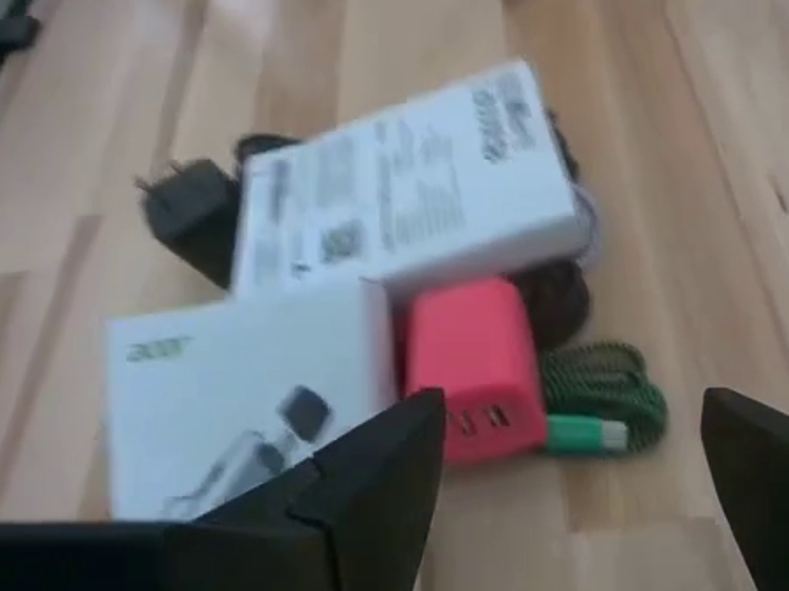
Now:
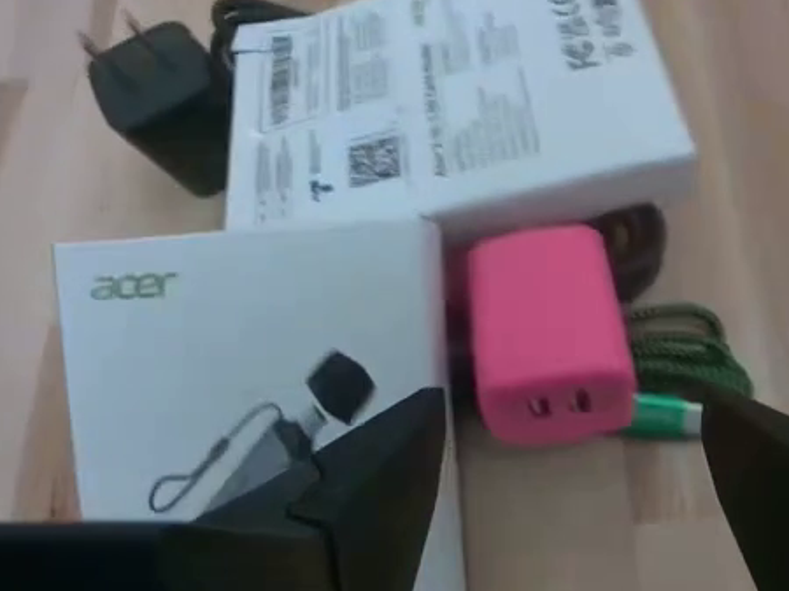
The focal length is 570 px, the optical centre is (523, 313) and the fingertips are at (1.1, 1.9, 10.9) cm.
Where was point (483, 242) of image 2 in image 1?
[421, 299]
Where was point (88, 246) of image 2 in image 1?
[130, 321]
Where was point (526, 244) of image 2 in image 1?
[454, 297]
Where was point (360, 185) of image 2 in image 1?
[328, 262]
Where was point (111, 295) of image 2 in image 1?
[142, 357]
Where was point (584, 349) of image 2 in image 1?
[497, 376]
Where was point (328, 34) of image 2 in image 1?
[314, 155]
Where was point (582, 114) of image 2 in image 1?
[495, 194]
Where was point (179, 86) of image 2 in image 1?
[206, 204]
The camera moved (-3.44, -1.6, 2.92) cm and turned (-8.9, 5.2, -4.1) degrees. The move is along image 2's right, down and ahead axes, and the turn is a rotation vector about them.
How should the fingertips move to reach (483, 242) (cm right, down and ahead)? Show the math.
In image 1: (421, 299)
Lens distortion: small
Corrected for the turn = (421, 299) rotated by (8.9, -5.2, 4.1) degrees = (369, 199)
Shift in x = 369 - 483 = -114 px
Pixels from centre = 369 - 523 = -154 px
Depth = (focal length * move right - pixels from centre * move ahead) / shift = (570 * (-3.44) - (-154) * 2.92) / (-114) = (-1960.8 - (-449.68)) / (-114) = -1511.12 / (-114) = 13.3 cm
Right of the camera = (x - centre x) * depth / focal length = (483 - 523) * 13.3 / 570 = -0.9 cm
Down from the camera = (y - centre y) * depth / focal length = (242 - 313) * 13.3 / 570 = -1.7 cm
From the fingertips = (right, down, depth) - fingertips = (-0.9, -1.7, 13.3) - (1.1, 1.9, 10.9) = (-2.0, -3.6, 2.4) cm
Is that point where the fingertips would close? no
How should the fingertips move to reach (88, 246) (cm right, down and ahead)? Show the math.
In image 1: (130, 321)
Lens distortion: small
Corrected for the turn = (130, 321) rotated by (8.9, -5.2, 4.1) degrees = (46, 197)
Shift in y = 197 - 246 = -49 px
Pixels from centre = 197 - 313 = -116 px
Depth = (focal length * move down - pixels from centre * move ahead) / shift = (570 * (-1.6) - (-116) * 2.92) / (-49) = (-912 - (-338.72)) / (-49) = -573.28 / (-49) = 11.7 cm
Right of the camera = (x - centre x) * depth / focal length = (88 - 523) * 11.7 / 570 = -8.9 cm
Down from the camera = (y - centre y) * depth / focal length = (246 - 313) * 11.7 / 570 = -1.4 cm
From the fingertips = (right, down, depth) - fingertips = (-8.9, -1.4, 11.7) - (1.1, 1.9, 10.9) = (-10.0, -3.3, 0.8) cm
Is that point where the fingertips would close? no
